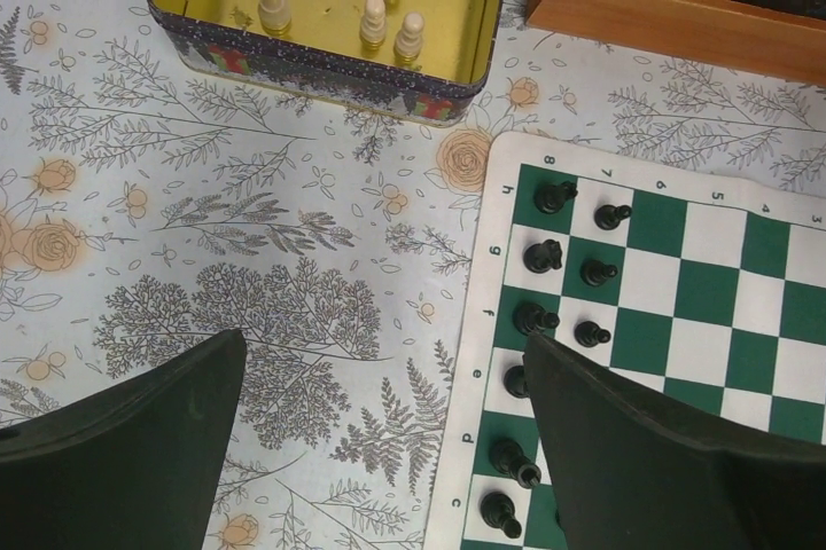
1. So is the tin seen at (314, 62) left of the fingers, or right of them? Tell me briefly.
I'd say left.
2. So is the board seen at (726, 304) left of the fingers, or right of them? Tell me briefly.
I'd say right.
3. So is the cream-white pawn seen at (410, 40) left of the fingers, or right of them? Tell me briefly.
I'd say right.
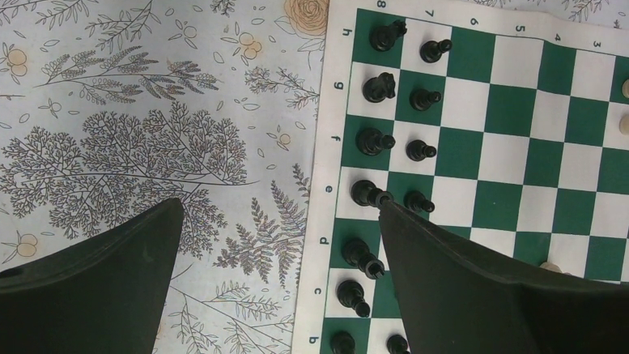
4. So is the board seen at (522, 181) left of the fingers, or right of them? Tell me briefly.
I'd say right.
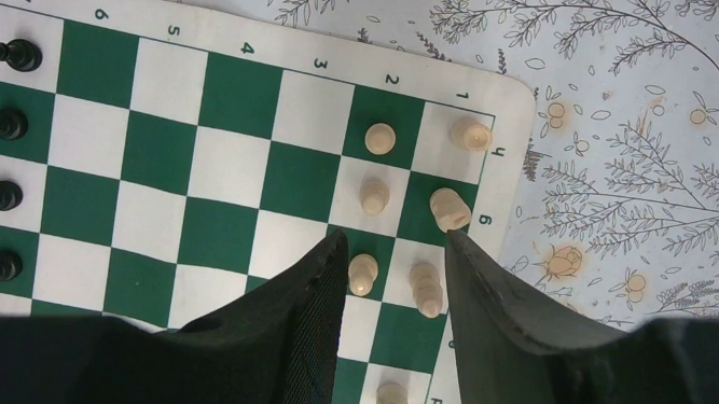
5. So is the board seen at (191, 163) left of the fingers, or right of them? Tell me briefly.
I'd say left.
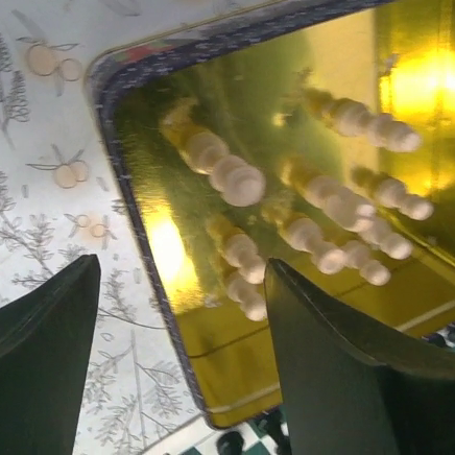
6. So is the square gold tin seen at (429, 55) left of the fingers, or right of them? Tell me briefly.
I'd say right.
